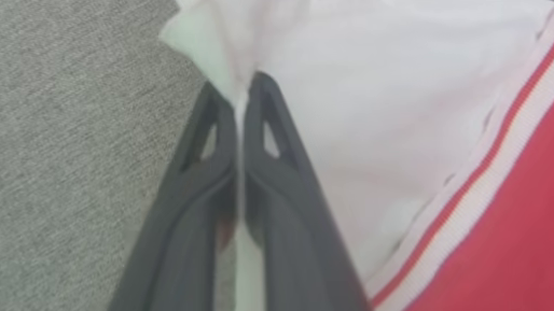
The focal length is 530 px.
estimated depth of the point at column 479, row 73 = 18.0 centimeters
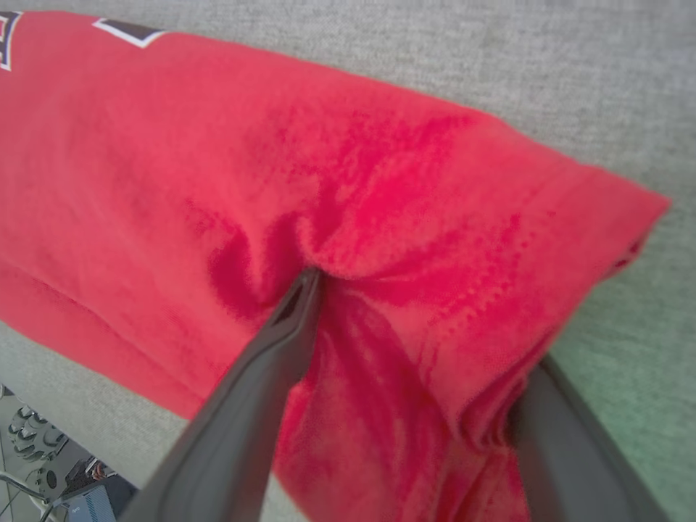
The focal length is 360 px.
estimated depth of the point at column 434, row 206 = 8.3 centimeters
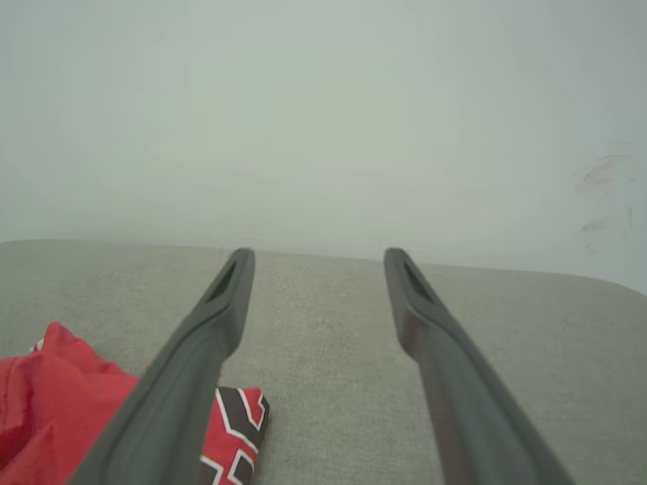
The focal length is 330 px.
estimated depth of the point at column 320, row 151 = 60.4 centimeters
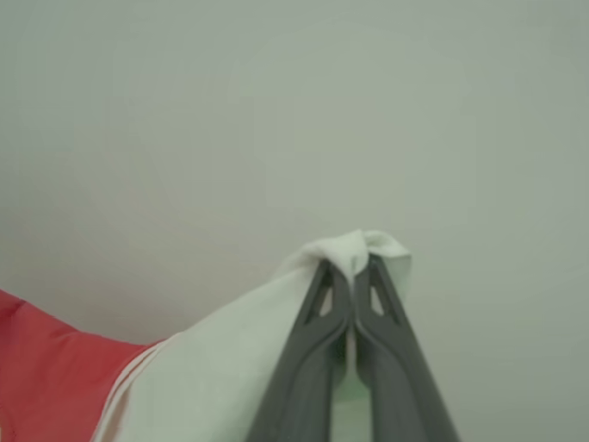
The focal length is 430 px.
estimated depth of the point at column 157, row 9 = 36.5 centimeters
